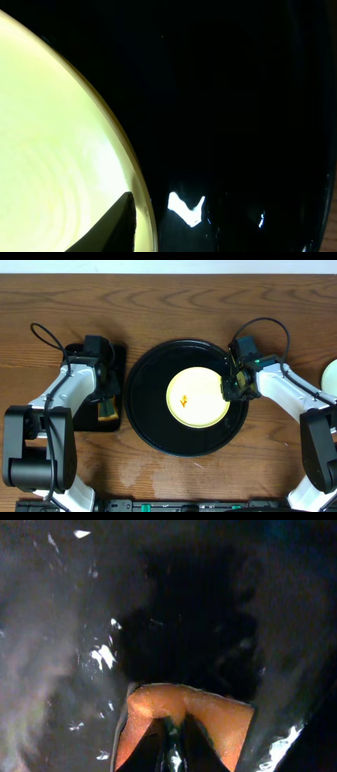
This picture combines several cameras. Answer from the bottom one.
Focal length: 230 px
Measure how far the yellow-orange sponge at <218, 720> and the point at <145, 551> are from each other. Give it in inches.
2.7 in.

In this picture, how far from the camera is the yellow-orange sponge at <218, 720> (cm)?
8.8 cm.

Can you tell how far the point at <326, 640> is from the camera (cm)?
8.6 cm.

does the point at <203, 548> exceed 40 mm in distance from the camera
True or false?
True.

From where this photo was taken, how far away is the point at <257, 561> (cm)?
8.1 cm.

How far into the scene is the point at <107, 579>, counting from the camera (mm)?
86 mm.

